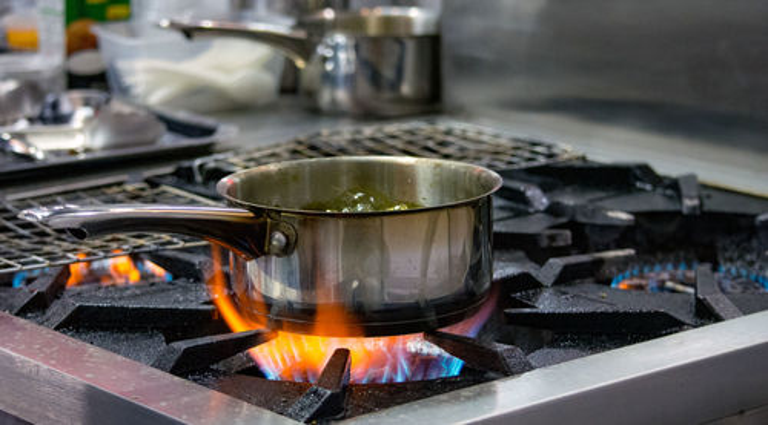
Question: What's the range from the camera to point [97, 223]? Answer in centimetres. Reply in plain English.
Answer: Roughly 98.1 centimeters from the viewpoint.

Question: Point [633, 327] is it farther from camera than point [559, 166]?
Answer: no

Question: So how far away from us is the pot handle near [175, 220] in this picture? Answer in centimetres. Reply in plain English.
Answer: Maybe 100.6 centimeters.

Question: Is it the saucepan near [335, 240] or point [398, 180] that's farther from the camera? Reply in plain English.
Answer: I think point [398, 180].

Question: What's the straight distance from the pot handle near [175, 220] over to the saucepan near [335, 240]? Answer in centimetres. Reply in plain English.
Answer: Roughly 10.1 centimeters in a straight line.

